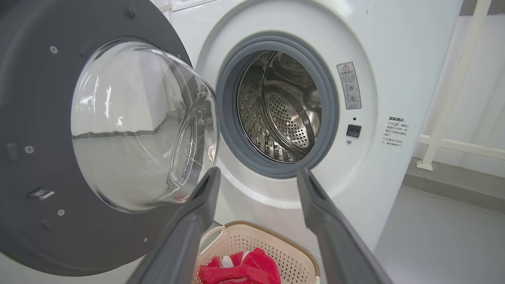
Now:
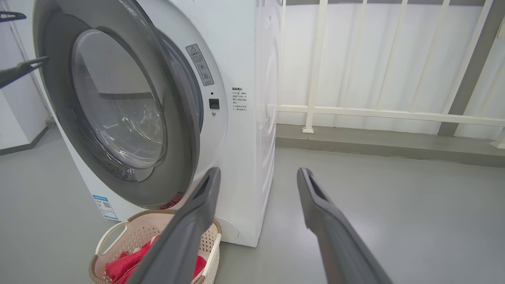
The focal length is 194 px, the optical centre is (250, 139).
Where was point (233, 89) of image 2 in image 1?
[391, 119]
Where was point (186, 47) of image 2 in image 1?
[337, 65]
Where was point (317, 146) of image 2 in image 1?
[434, 189]
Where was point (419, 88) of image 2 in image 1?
out of view
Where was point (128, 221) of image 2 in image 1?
[225, 226]
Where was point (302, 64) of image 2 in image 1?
hidden
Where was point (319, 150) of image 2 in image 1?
[436, 194]
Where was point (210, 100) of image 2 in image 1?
[350, 126]
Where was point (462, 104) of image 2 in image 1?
out of view
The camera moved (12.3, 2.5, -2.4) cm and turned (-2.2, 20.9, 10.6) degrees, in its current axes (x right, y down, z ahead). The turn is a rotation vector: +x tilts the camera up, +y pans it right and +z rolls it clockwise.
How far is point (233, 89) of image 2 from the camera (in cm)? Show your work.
In image 1: (391, 119)
Lens distortion: small
Without the rotation = (391, 119) rotated by (2.2, -20.9, -10.6) degrees = (298, 99)
Disparity in x = 298 − 233 = 65 px
Pixels from centre = 298 − 250 = 48 px
Depth = (focal length × move right − pixels from centre × move ahead) / disparity = (194 × 12.3 − 48 × (-2.4)) / 65 = (2386.2 − (-115.2)) / 65 = 2501.4 / 65 = 38.5 cm
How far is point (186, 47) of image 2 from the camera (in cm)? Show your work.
In image 1: (337, 65)
Lens distortion: small
Without the rotation = (337, 65) rotated by (2.2, -20.9, -10.6) degrees = (248, 55)
Disparity in x = 248 − 186 = 62 px
Pixels from centre = 248 − 250 = -2 px
Depth = (focal length × move right − pixels from centre × move ahead) / disparity = (194 × 12.3 − (-2) × (-2.4)) / 62 = (2386.2 − 4.8) / 62 = 2381.4 / 62 = 38.4 cm
